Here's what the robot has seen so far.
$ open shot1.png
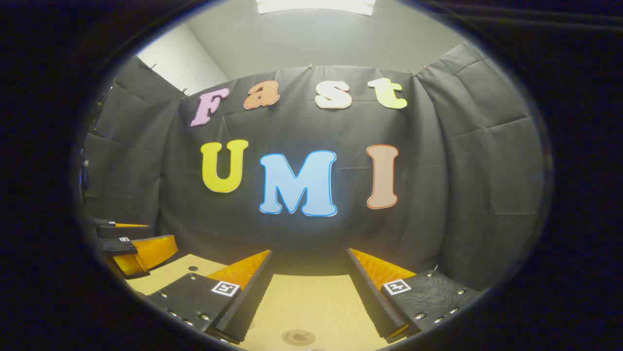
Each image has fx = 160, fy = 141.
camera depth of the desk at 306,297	0.426 m
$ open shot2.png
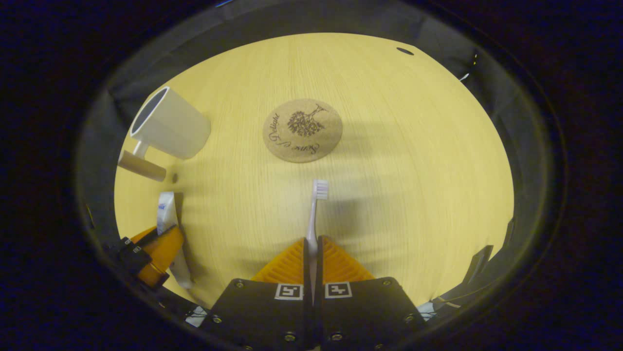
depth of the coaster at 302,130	0.172 m
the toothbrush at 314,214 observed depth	0.152 m
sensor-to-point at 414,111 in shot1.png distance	0.637 m
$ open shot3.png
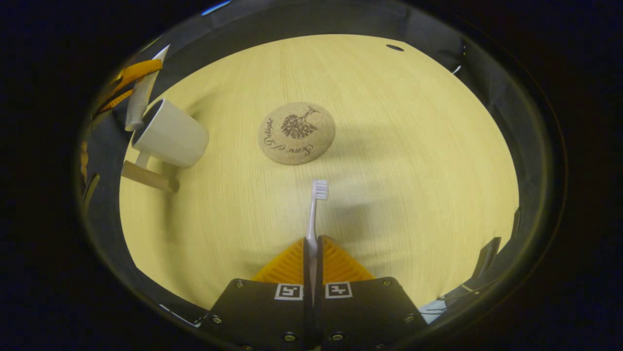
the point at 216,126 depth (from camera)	0.199 m
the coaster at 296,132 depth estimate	0.176 m
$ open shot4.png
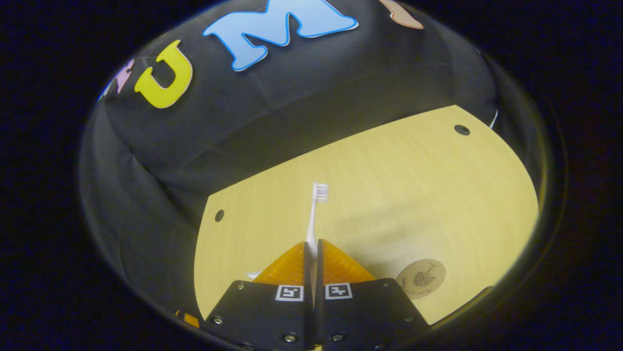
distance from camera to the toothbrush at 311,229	0.152 m
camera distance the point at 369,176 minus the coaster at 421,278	0.190 m
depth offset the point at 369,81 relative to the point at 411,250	0.113 m
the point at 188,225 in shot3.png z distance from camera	0.166 m
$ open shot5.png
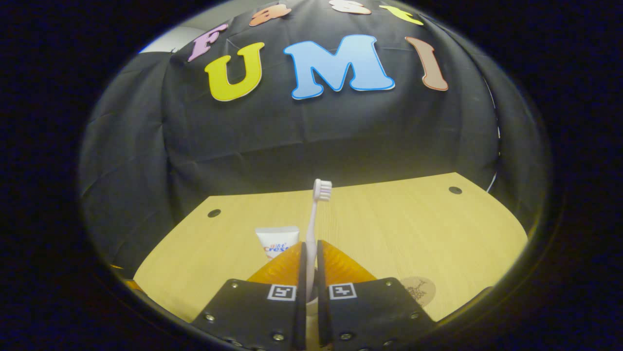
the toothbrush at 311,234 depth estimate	0.147 m
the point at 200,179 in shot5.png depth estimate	0.626 m
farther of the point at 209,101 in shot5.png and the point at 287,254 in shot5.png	the point at 209,101 in shot5.png
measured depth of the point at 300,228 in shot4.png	0.330 m
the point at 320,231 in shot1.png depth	0.633 m
